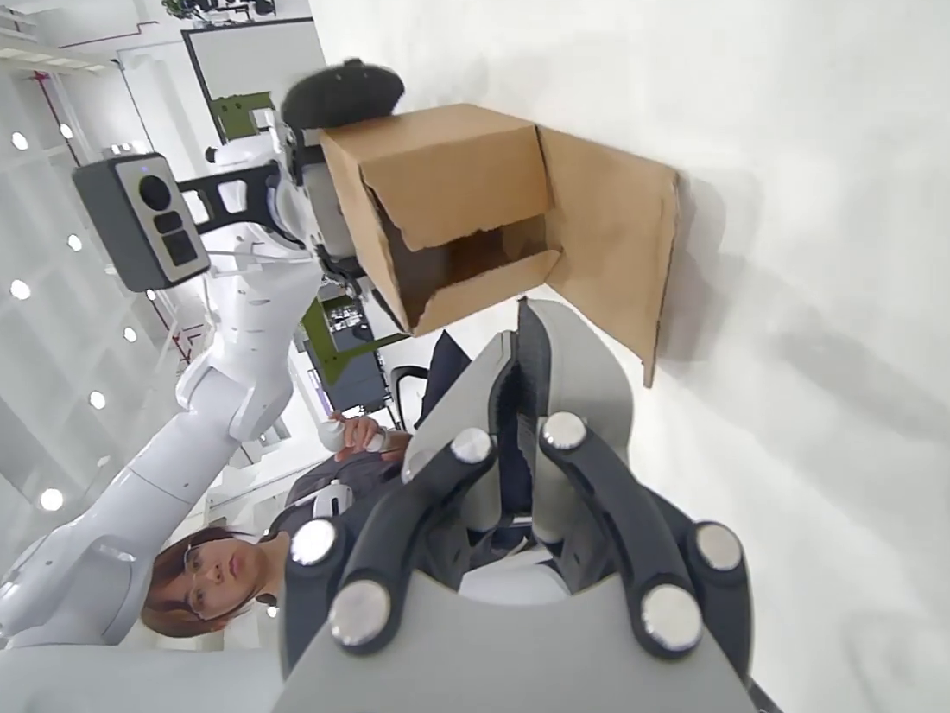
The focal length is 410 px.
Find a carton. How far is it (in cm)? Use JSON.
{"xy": [466, 208], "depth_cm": 17.3}
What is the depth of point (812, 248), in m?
0.095
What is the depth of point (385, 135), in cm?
17.6
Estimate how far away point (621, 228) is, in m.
0.152
